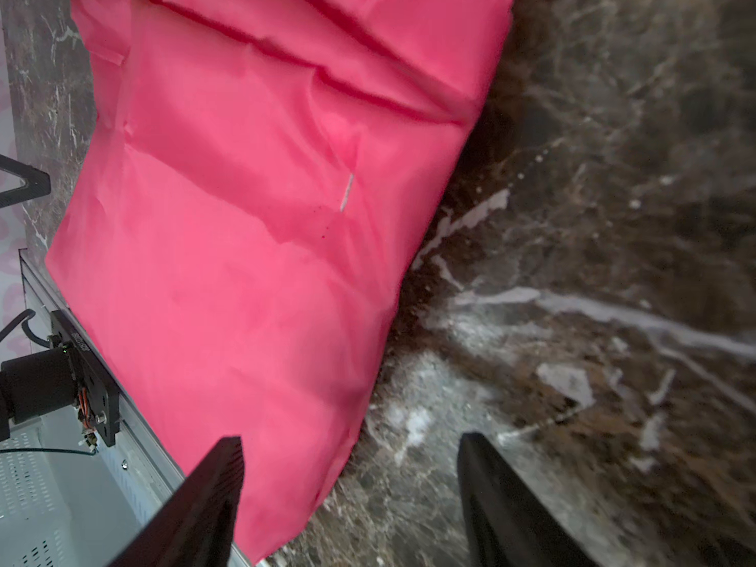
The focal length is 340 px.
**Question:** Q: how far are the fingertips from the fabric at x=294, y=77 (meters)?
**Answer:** Estimated at 0.10 m.

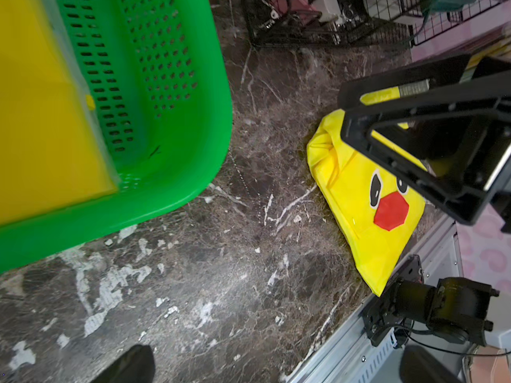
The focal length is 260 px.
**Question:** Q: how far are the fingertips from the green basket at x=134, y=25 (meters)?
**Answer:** Estimated at 0.25 m.

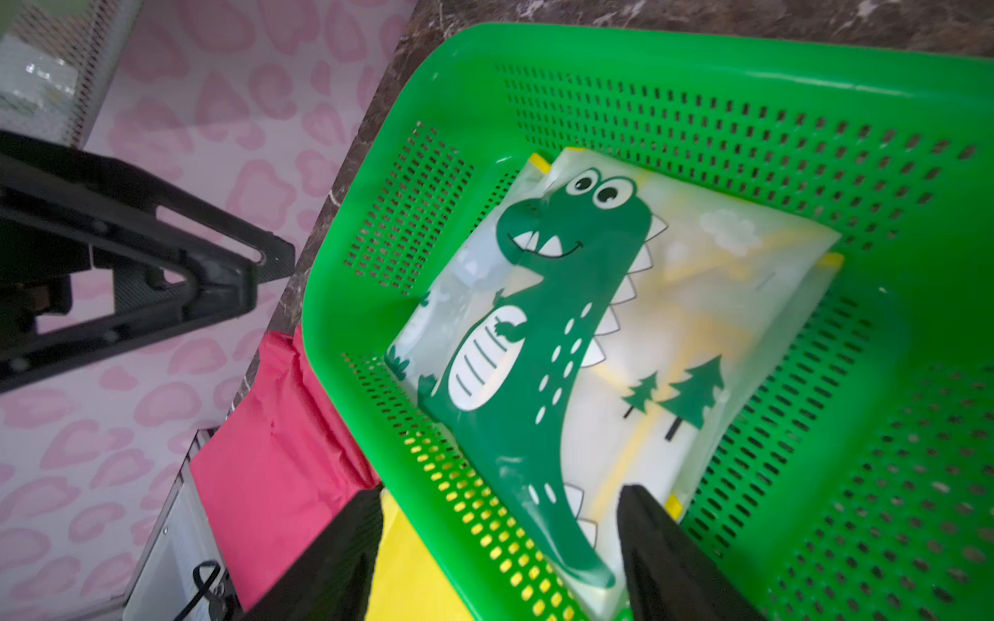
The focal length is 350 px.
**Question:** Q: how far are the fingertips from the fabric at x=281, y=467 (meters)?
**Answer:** Estimated at 0.35 m.

